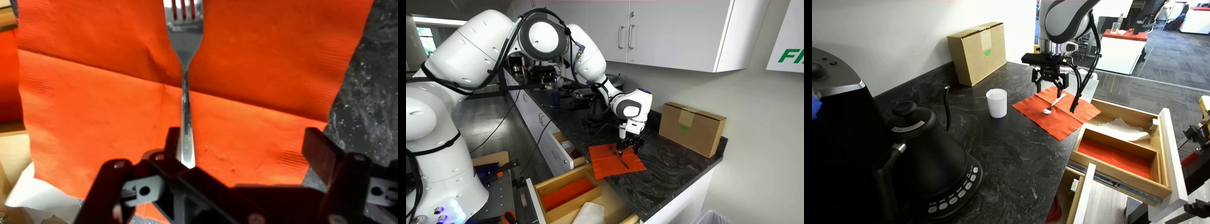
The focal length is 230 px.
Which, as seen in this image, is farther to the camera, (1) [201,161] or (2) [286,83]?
(1) [201,161]

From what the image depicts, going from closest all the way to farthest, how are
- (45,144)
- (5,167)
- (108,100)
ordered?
(108,100) < (45,144) < (5,167)

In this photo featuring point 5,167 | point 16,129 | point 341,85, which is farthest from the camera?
point 5,167

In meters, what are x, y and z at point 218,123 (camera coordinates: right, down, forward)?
(0.014, 0.009, 0.172)

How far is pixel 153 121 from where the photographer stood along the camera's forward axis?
0.18 metres

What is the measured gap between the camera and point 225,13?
0.493 feet

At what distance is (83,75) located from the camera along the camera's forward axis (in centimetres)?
17.5

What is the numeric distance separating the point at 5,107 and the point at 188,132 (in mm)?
350

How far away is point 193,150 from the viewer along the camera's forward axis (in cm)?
17.7

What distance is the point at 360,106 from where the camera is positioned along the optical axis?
159 mm

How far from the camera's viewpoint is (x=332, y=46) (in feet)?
0.49

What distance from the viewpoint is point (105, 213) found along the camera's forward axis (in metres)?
0.08

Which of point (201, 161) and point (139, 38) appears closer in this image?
point (139, 38)

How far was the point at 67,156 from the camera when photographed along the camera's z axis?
200mm

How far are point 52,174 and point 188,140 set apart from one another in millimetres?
135

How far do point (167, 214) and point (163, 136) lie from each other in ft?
0.27

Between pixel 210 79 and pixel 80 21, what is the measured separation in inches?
4.04

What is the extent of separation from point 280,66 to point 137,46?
0.333ft

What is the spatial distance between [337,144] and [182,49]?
0.13 metres

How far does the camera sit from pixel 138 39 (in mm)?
162

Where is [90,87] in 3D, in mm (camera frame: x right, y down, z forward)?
(-85, -20, 177)

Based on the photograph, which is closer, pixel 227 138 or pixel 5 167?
pixel 227 138

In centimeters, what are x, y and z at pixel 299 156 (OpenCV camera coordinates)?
(7.4, 3.3, 17.3)
